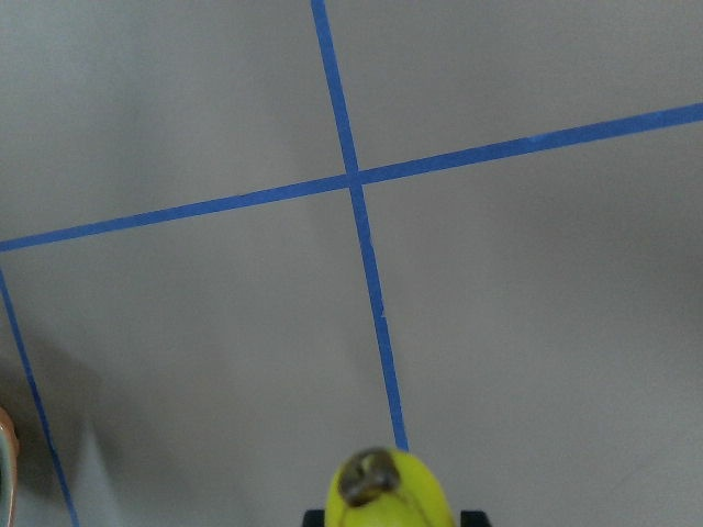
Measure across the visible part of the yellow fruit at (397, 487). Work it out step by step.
Physical size ≈ 2.9 cm
Edge pixels: (330, 487), (441, 487)
Size in the image = 441 − 330 = 111 px
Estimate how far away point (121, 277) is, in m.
0.467
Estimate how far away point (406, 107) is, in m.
0.346
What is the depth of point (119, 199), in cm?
44.7
